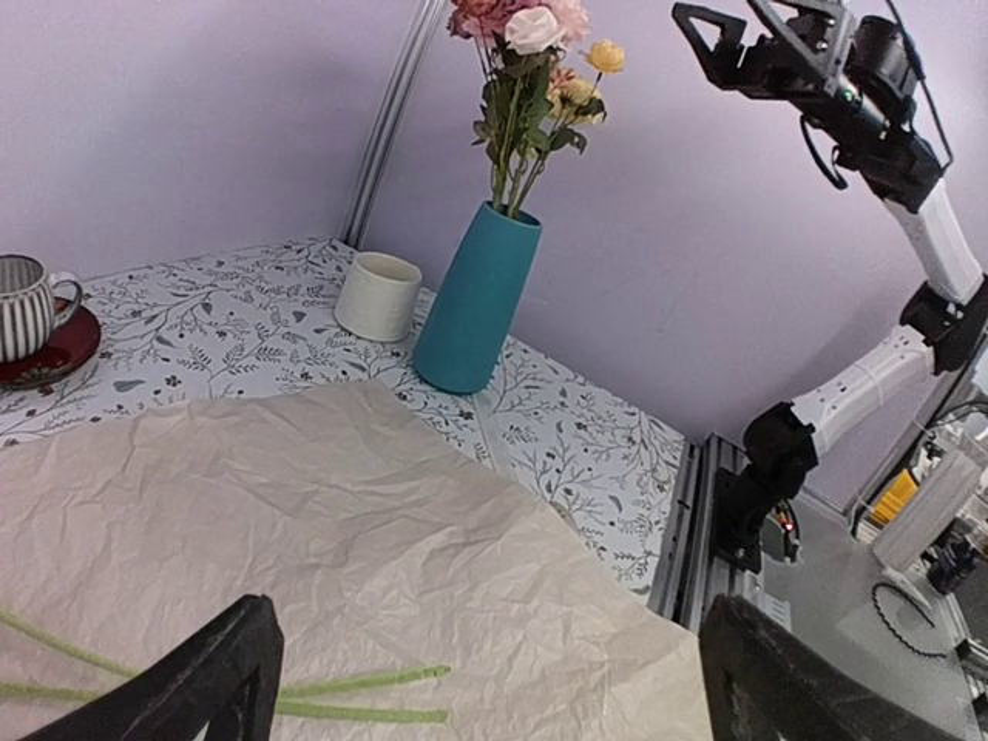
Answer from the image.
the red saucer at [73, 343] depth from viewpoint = 0.394 meters
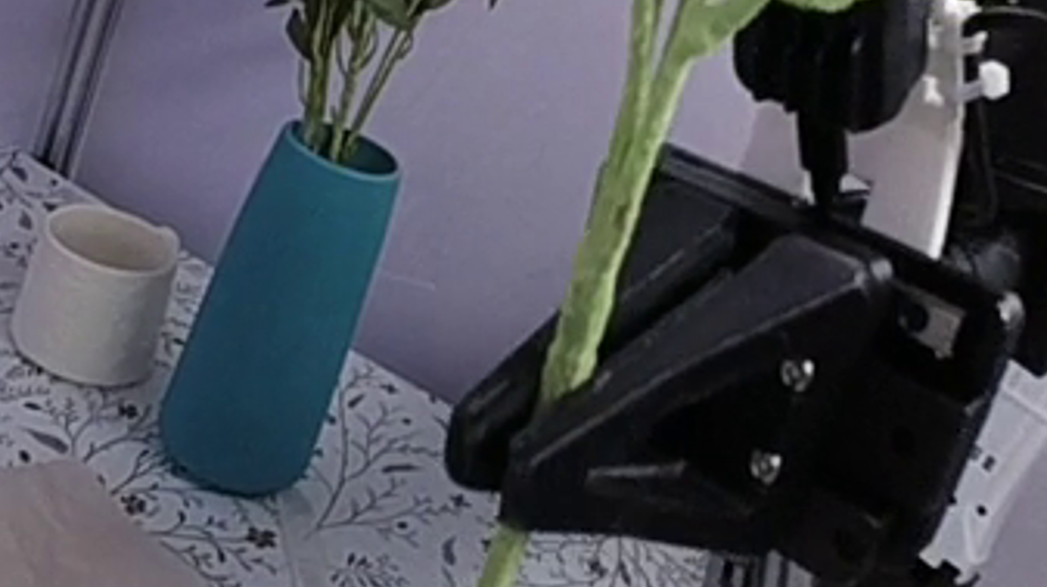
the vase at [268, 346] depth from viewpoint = 0.573 meters
